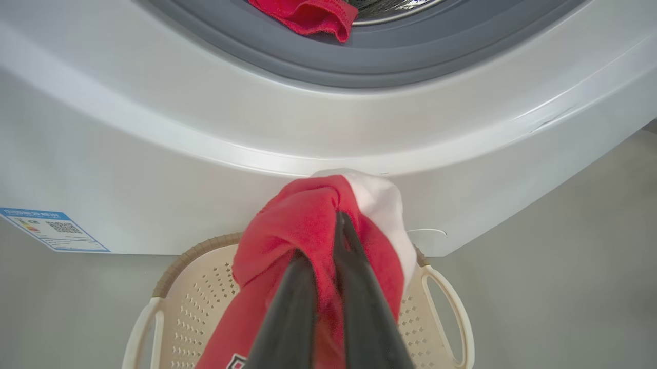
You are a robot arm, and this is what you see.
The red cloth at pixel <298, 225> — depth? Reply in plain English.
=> The estimated depth of the red cloth at pixel <298, 225> from the camera is 85 millimetres.
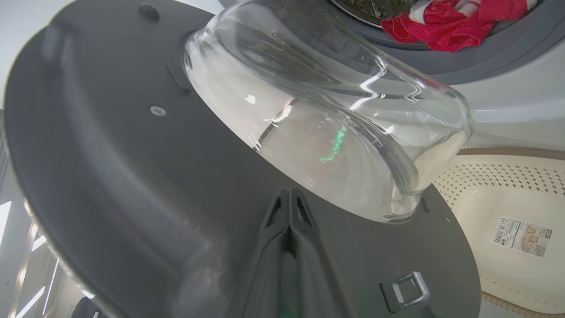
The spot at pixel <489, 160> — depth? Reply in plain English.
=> The estimated depth of the spot at pixel <489, 160> from the camera is 372 millimetres.
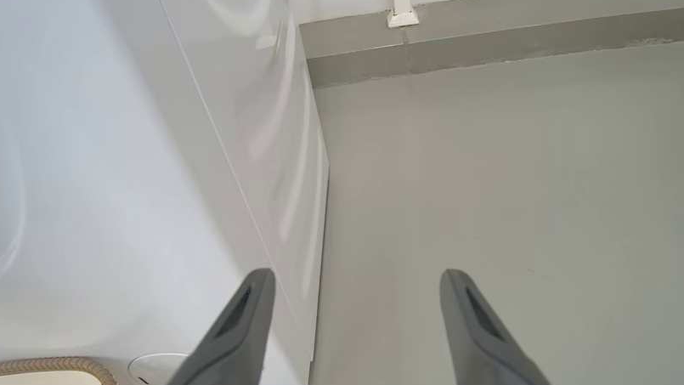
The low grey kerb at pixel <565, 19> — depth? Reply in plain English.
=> The estimated depth of the low grey kerb at pixel <565, 19> from the camera is 993 millimetres.
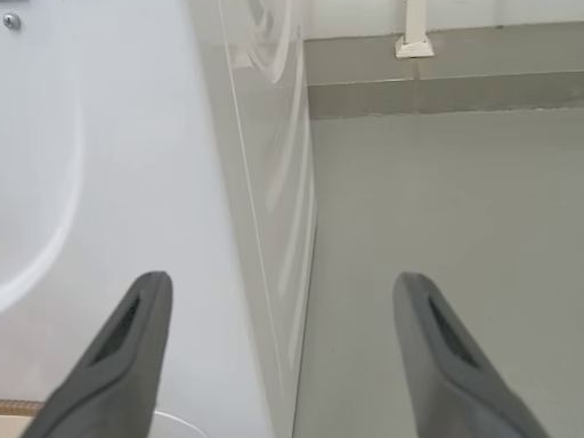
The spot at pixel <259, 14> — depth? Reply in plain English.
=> The estimated depth of the spot at pixel <259, 14> from the camera is 420 millimetres.
